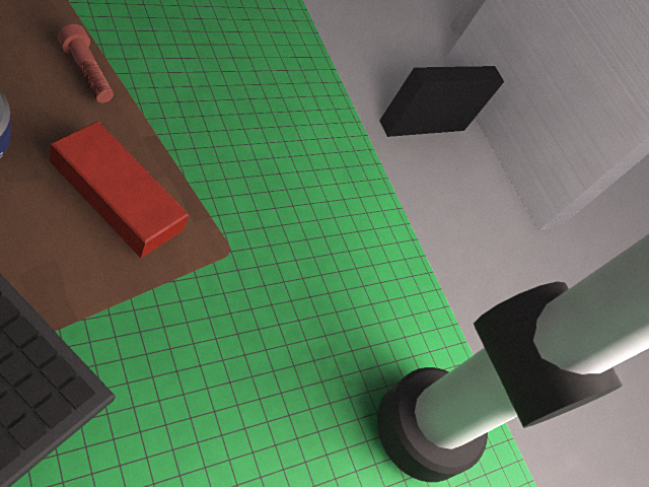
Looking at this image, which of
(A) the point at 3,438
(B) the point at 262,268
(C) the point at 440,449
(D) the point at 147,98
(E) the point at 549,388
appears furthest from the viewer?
(D) the point at 147,98

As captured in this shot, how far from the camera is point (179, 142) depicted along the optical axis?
0.60 meters

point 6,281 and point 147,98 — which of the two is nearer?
point 6,281

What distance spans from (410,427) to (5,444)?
0.898 ft

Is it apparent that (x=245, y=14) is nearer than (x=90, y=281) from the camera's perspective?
No

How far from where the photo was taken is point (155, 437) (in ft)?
1.53

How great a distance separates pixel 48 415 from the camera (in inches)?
17.04

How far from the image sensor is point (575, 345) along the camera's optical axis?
0.37 metres

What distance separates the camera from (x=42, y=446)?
425mm

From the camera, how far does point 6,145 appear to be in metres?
0.53

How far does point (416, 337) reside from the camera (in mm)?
590

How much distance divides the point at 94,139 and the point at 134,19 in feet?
0.59

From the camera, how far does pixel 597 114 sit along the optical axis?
5.443 ft

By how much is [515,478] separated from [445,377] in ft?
0.45

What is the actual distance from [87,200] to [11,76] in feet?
0.45

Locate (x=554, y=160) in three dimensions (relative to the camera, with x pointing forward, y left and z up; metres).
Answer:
(1.795, -0.609, 0.219)

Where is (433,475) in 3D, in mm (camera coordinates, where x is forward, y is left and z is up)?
(503, -81, -172)
